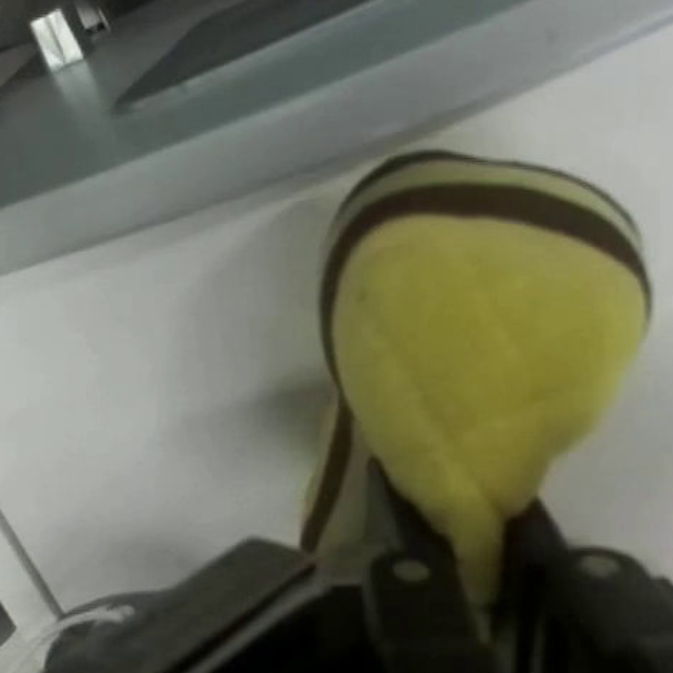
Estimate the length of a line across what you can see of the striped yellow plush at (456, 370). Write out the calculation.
True size ≈ 5.2 cm
Endpoints: (412, 501), (527, 165)
Apparent size = √((527 − 412)² + (501 − 165)²) = 355 px
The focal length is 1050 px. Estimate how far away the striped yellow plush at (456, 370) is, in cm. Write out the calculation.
Distance = focal length × true size ÷ apparent size = 1050 × 5.2 ÷ 355 = 15.4 cm
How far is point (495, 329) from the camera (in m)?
0.145
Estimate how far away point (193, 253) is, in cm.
19.1
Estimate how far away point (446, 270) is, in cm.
14.6
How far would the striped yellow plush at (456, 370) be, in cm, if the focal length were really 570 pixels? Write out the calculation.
Distance = focal length × true size ÷ apparent size = 570 × 5.2 ÷ 355 = 8.3 cm
